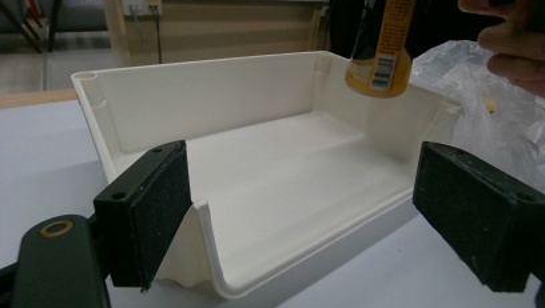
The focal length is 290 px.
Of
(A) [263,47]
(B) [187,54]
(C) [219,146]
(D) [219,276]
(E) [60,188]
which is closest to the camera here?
(D) [219,276]

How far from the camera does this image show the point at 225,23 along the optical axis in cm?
156.2

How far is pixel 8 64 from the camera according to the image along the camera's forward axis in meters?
2.233

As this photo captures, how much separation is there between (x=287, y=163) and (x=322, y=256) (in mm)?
116

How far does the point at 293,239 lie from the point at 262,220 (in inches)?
1.16

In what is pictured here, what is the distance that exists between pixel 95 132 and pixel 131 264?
124 mm

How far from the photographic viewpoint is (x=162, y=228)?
0.083 meters

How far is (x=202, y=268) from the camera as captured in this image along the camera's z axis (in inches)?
6.23

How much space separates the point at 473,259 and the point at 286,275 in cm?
13.7

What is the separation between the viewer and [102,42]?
286.9 cm

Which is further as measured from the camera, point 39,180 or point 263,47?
point 263,47

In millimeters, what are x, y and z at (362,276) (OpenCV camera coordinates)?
(62, 85, 200)

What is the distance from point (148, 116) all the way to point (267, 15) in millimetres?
1571

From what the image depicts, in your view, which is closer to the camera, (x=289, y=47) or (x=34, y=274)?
(x=34, y=274)

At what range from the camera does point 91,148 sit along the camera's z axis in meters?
0.298

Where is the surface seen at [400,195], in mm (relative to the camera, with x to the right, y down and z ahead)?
(99, 32, 226)

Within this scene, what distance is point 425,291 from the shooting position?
0.194 m

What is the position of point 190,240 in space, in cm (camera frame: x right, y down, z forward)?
(-4.0, 4.3, 14.3)

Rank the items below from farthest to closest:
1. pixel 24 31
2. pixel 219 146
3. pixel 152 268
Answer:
pixel 24 31 → pixel 219 146 → pixel 152 268

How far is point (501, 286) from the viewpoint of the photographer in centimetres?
7.1

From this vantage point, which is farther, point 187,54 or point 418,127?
point 187,54

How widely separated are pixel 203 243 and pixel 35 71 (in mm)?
2777

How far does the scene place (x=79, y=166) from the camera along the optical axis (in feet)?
0.900
